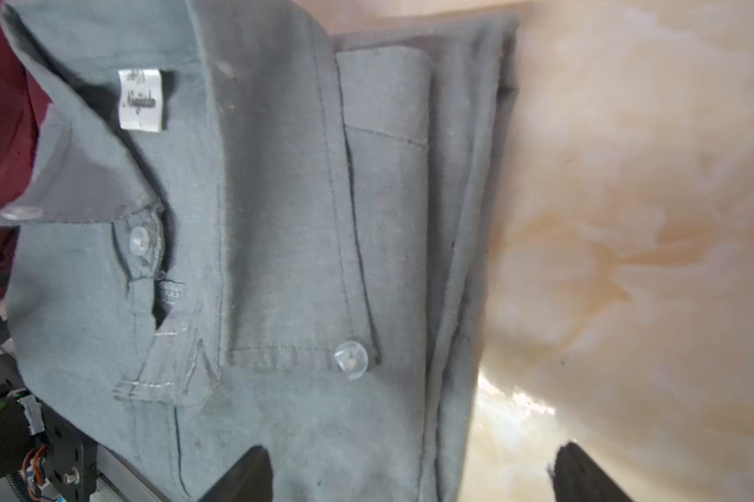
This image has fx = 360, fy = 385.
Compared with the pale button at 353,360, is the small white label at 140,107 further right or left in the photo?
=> Left.
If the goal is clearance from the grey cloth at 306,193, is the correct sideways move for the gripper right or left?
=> Right.
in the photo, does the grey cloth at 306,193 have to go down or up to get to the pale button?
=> Down.
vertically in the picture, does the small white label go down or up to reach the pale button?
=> Down.
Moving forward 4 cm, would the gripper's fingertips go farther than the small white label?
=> No.
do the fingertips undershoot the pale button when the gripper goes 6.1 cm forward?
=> No.
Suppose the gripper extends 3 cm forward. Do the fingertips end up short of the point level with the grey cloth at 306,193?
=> Yes.
